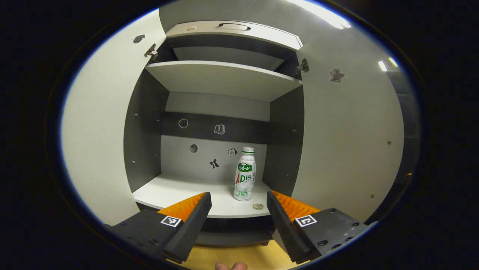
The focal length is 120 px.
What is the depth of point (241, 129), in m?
0.532
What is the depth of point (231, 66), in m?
0.277
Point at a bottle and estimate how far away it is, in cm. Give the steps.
Location: (245, 175)
Edge pixels: (235, 172), (255, 175)
Size in pixels = √((255 - 235)² + (175 - 172)²) = 20 px
True size ≈ 6.2 cm
Depth = focal length × true size / size in pixels = 120 × 6.2 / 20 = 37.2 cm
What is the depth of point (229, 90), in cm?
45.0
